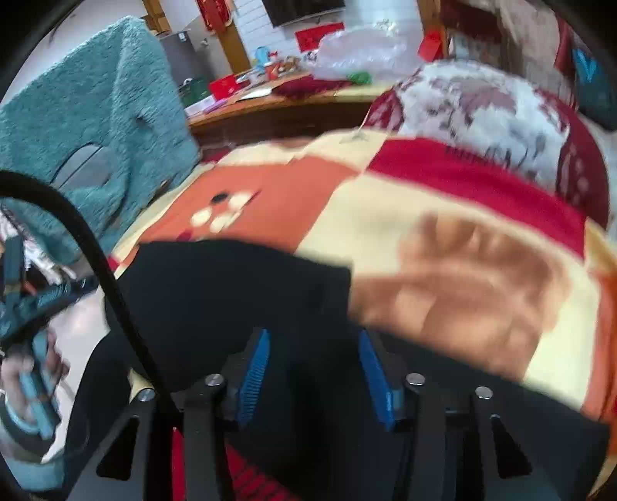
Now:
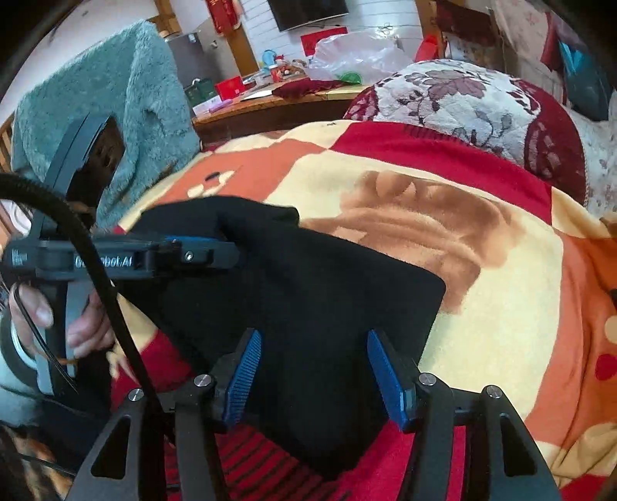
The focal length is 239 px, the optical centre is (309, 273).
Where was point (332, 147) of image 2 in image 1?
[366, 171]
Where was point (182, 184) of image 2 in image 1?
[185, 205]
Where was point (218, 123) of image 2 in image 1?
[214, 125]
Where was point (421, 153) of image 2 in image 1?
[467, 183]
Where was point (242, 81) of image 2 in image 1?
[235, 80]
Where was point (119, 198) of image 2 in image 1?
[110, 222]
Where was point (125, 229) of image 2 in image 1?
[122, 261]
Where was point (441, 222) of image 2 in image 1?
[504, 282]
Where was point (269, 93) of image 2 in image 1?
[267, 92]
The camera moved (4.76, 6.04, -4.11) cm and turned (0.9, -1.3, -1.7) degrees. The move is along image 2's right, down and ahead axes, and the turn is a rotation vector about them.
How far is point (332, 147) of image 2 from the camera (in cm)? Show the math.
In image 1: (366, 171)
Lens distortion: too large to triangulate
Estimated depth ≈ 30.4 cm
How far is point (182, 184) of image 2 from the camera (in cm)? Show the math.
In image 1: (185, 205)
Lens distortion: too large to triangulate
Estimated depth ≈ 39.1 cm
